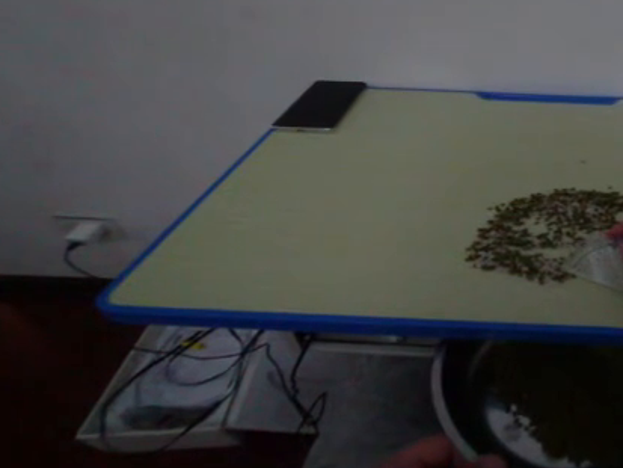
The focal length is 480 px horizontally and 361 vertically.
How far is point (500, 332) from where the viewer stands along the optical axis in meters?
0.342

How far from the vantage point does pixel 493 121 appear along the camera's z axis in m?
0.567

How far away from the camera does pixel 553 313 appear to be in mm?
325

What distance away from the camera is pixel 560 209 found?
0.379m

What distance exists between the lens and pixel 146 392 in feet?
3.573

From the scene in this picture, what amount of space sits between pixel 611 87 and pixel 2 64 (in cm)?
97.2

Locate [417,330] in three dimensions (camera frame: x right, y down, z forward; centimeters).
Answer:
(7.5, 9.4, 36.7)

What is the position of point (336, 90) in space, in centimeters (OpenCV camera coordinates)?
(2.3, -24.3, 62.8)

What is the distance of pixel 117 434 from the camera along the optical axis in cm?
100.8

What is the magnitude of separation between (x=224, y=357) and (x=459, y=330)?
0.804 m

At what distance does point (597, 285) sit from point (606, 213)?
9.5 centimetres

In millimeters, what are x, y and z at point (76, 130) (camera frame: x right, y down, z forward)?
(-386, -250, 1023)

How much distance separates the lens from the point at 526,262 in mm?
345

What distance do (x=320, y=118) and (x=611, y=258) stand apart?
397 mm

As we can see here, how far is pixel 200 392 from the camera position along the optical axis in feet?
3.522

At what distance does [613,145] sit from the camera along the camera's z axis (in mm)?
534
